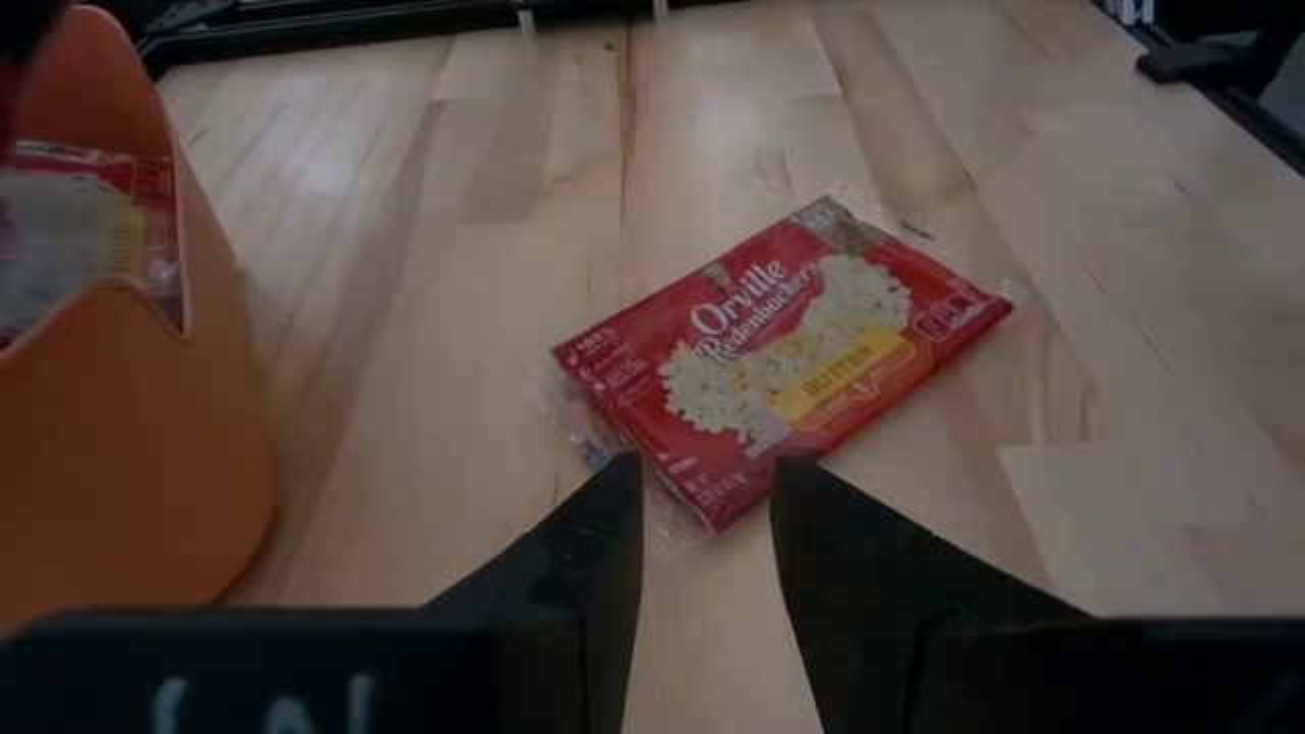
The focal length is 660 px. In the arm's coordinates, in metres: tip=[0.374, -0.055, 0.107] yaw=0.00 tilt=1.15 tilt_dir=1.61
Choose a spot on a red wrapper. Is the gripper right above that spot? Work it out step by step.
Red wrapper: pixel (745, 368)
Spot straight below the gripper: (729, 716)
Error right in the picture ≈ 0.016 m
Error up in the picture ≈ 0.123 m
Picture right, in the arm's axes = (cos(yaw), sin(yaw)) = (cos(0.00), sin(0.00)) = (1.000, 0.000)
Picture up, in the arm's axes = (-sin(yaw), cos(yaw)) = (0.000, 1.000)
Move = error right × picture right + error up × picture up = 0.016 × (1.000, 0.000) + 0.123 × (0.000, 1.000) = (0.016, 0.123) m
New position = tip + move = (0.374, -0.055) + (0.016, 0.123) = (0.390, 0.068) m
Distance to move = √(0.016² + 0.123²) = 0.124 m
Lined up (within 0.02 m)? 0.124 ≥ 0.02, so no
